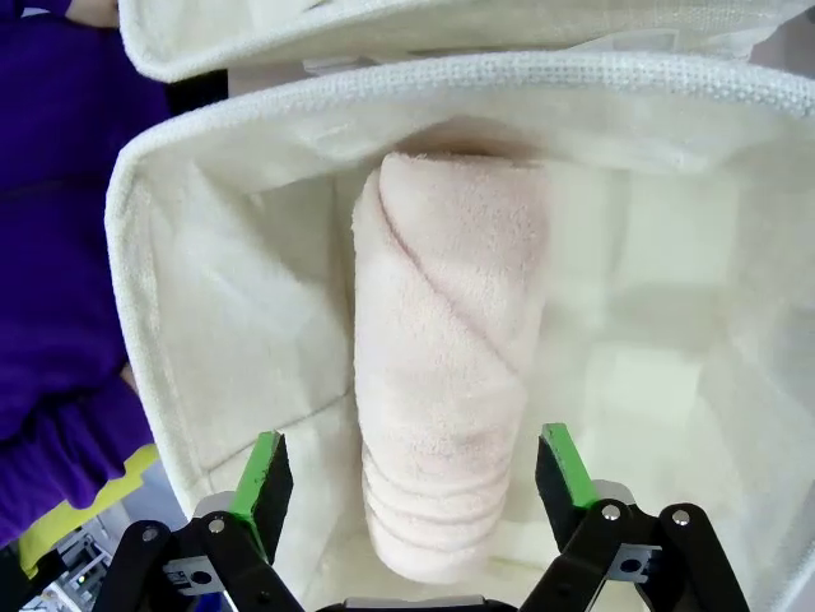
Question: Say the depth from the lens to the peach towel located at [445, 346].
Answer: 157mm

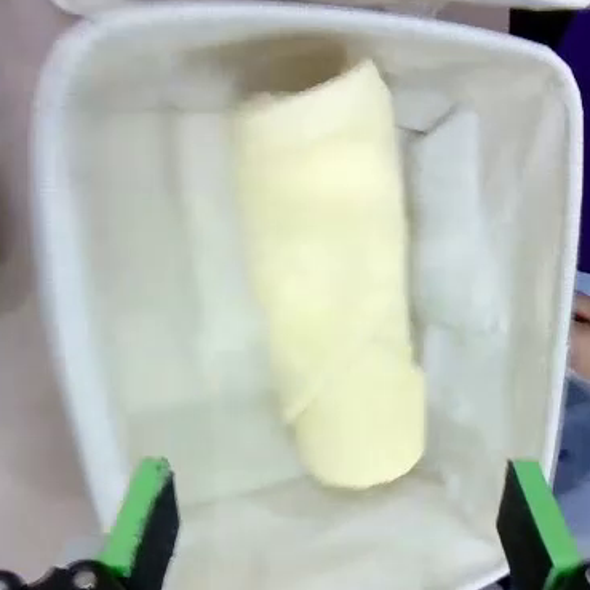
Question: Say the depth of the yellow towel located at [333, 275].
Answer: 268mm

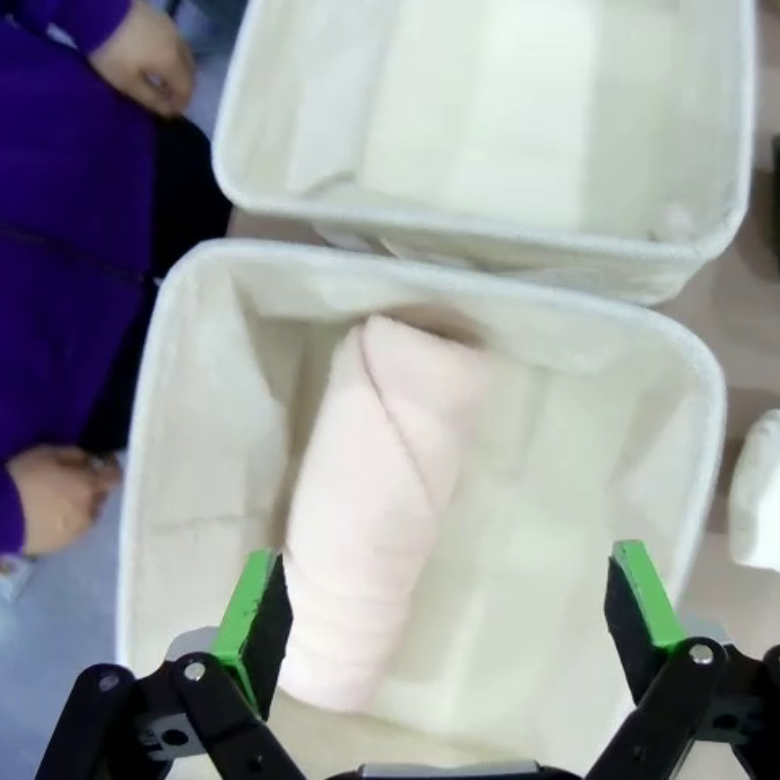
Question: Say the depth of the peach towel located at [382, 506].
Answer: 268mm

